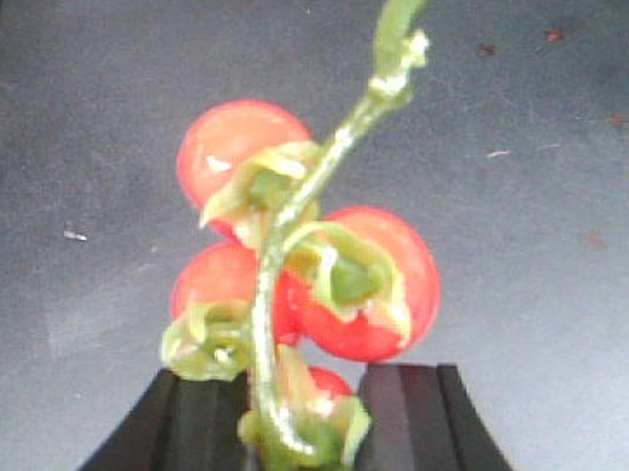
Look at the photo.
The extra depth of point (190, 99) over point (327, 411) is 474 millimetres.
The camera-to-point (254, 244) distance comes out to 126 millimetres.
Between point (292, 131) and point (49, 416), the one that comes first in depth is point (292, 131).
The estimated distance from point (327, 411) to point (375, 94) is 41 millimetres.
